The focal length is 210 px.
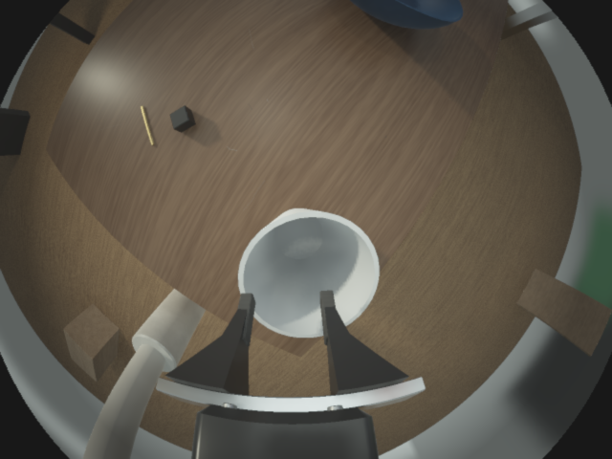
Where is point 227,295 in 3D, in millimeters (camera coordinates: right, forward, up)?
(-98, 233, -83)

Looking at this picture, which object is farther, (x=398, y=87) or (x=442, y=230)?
(x=442, y=230)

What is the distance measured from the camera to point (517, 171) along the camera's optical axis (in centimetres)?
96.8

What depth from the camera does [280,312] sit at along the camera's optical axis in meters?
0.14

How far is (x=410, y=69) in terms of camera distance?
0.19 metres

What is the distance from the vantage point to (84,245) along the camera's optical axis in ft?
2.55

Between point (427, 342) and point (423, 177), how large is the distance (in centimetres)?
155.5

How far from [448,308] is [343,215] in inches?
57.41

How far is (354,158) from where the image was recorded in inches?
8.29

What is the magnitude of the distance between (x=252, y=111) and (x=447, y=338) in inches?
74.20

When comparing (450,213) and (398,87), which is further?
(450,213)

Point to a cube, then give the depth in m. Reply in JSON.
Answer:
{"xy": [183, 119], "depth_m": 0.163}

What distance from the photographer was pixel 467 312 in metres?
1.19

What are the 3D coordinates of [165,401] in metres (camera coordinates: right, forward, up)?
(-1.371, 1.156, -1.679)

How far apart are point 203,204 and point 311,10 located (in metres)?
0.29

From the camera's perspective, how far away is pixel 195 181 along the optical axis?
0.20 m

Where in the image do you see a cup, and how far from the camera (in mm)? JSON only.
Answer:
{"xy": [308, 271], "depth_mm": 201}

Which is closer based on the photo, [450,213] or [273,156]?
[273,156]

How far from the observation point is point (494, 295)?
1213 mm
